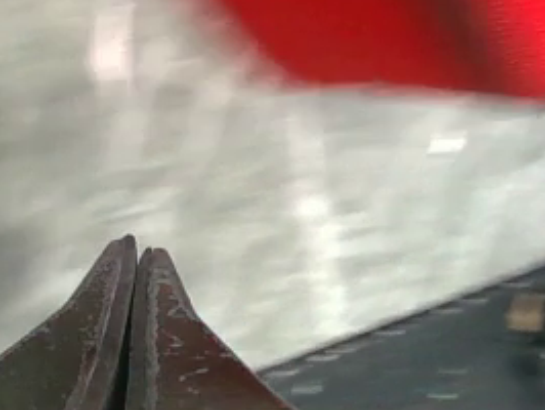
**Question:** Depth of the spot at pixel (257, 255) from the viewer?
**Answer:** 0.283 meters

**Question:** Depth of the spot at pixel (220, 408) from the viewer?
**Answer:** 0.077 meters

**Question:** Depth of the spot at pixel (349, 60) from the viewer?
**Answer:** 0.234 meters

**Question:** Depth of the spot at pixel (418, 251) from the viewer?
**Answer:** 0.353 meters

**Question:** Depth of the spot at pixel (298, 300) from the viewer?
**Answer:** 0.303 meters

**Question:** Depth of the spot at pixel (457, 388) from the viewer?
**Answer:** 0.393 meters

